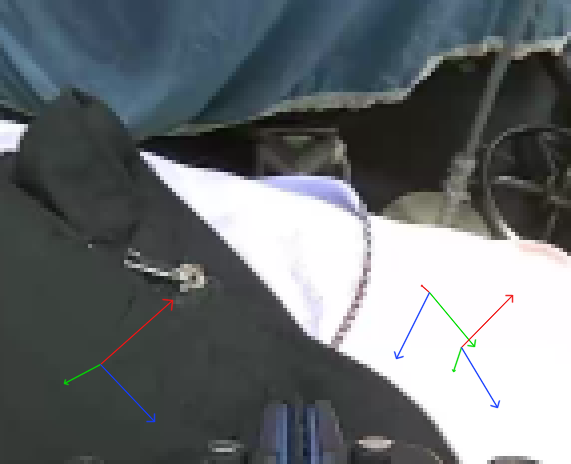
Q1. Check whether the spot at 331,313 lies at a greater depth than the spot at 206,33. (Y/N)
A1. N.

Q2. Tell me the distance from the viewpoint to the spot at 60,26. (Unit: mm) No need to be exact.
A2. 847

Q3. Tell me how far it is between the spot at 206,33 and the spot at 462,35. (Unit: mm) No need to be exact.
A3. 290

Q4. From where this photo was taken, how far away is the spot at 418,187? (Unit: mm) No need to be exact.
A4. 933

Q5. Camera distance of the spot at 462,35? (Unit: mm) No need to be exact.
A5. 671

